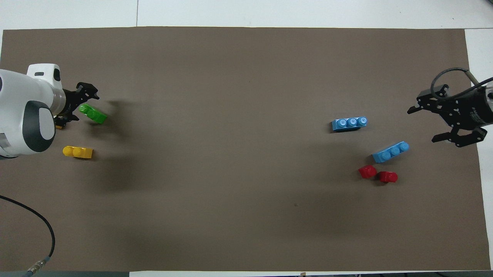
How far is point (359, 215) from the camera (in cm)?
83.4
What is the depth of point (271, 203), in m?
0.837
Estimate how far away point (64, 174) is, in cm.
84.3
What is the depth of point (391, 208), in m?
0.837
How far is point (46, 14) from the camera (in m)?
0.919
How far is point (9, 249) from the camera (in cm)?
81.2
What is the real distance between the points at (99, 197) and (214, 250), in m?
0.400
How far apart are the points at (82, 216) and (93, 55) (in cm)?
52.6
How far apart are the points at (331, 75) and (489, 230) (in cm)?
69.0
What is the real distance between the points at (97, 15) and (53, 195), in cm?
62.0
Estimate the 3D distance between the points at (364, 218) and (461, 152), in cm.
38.1
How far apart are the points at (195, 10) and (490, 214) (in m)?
1.167
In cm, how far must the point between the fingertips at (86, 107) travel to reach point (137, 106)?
14.7
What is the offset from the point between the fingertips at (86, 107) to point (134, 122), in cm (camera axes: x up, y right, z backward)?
-4.7, 13.4, -3.7
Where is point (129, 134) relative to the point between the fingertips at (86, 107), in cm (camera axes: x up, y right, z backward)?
-8.3, 11.8, -3.6
